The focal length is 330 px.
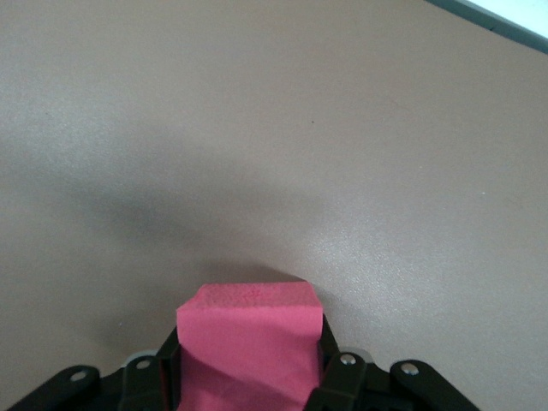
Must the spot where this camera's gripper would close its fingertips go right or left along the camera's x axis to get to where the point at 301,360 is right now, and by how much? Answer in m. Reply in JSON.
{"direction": "right", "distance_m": 0.021}

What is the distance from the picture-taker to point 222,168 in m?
0.192

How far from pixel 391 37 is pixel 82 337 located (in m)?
0.251

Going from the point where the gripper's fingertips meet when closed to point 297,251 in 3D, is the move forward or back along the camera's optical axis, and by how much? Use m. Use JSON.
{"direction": "forward", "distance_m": 0.025}

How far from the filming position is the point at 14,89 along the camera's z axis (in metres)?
0.194

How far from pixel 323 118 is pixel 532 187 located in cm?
13.0

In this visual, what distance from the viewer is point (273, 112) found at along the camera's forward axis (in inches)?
7.68

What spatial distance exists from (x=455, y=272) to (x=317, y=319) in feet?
0.344

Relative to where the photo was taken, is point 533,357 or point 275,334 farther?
point 533,357

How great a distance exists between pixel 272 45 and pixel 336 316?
16.3 cm

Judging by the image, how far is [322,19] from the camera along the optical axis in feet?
0.656

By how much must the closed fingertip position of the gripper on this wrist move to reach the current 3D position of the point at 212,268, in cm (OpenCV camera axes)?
(-2.5, -2.5, 2.3)

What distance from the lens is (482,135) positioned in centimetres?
19.6

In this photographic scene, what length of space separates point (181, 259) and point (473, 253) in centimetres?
16.7

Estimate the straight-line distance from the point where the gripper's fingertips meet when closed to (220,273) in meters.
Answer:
0.038

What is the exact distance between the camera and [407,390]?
0.321 ft

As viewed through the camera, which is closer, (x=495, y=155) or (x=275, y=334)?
(x=275, y=334)

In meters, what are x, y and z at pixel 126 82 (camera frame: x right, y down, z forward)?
(-0.089, -0.074, 0.195)

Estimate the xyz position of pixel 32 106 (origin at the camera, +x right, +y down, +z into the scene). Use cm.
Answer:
(-14.4, -5.9, 19.4)

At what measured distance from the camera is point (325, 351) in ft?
0.401

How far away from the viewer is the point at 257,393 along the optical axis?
0.131 m

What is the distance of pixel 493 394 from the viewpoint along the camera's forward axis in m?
0.184

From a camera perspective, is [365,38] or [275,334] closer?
[275,334]

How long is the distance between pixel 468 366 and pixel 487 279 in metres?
0.050

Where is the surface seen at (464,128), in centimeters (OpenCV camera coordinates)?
(11.2, -4.7, 19.6)
